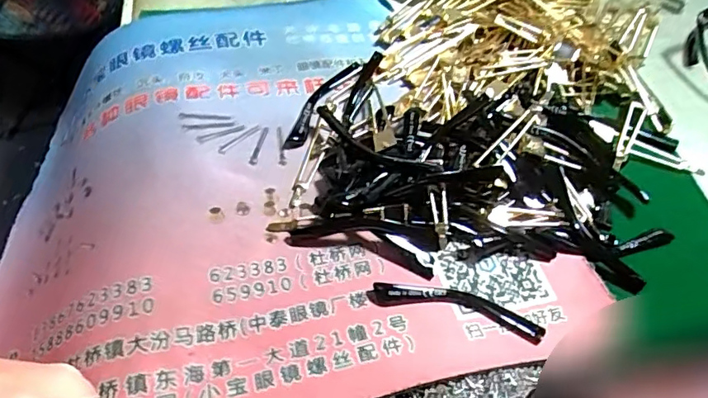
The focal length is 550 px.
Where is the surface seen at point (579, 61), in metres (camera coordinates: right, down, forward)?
(0.138, -0.084, 0.334)

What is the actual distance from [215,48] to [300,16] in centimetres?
5.9

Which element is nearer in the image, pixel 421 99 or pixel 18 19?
pixel 421 99

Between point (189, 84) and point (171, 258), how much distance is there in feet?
0.348

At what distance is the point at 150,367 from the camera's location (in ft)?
0.696

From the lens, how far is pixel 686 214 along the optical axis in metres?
0.289

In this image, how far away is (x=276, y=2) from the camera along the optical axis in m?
0.351

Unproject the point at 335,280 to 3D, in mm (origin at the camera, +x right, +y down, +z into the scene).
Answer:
(-8, 36, 243)

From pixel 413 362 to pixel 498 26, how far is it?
0.226 metres

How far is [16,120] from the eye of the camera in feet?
3.742

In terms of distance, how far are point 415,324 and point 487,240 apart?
0.054m

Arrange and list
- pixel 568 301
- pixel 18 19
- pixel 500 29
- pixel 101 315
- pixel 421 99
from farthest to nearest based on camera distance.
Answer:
pixel 18 19 > pixel 500 29 > pixel 421 99 > pixel 568 301 > pixel 101 315

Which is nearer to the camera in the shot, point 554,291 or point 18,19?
point 554,291

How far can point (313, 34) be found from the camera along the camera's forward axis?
332 mm

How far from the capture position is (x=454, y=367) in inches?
8.34

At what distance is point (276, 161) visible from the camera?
276 mm

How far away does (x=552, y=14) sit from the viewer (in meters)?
0.361

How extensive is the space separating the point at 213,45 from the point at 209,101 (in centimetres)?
4.7

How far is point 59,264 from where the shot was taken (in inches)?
9.86

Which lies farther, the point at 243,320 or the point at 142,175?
the point at 142,175

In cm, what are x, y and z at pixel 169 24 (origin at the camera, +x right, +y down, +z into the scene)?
(-11.0, -10.4, 32.6)

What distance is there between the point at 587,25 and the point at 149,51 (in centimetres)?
28.0

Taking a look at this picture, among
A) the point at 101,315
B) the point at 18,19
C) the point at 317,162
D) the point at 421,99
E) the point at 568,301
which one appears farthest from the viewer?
the point at 18,19
